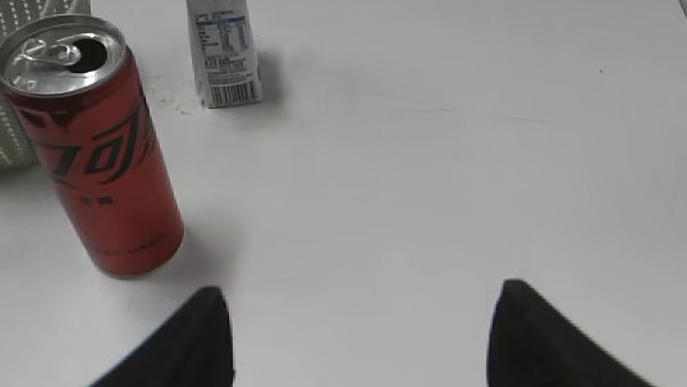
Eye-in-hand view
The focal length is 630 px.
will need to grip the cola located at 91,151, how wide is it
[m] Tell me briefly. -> The physical width of the cola located at 91,151 comes out to 0.054 m.
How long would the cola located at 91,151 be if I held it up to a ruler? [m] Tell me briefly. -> The overall length of the cola located at 91,151 works out to 0.147 m.
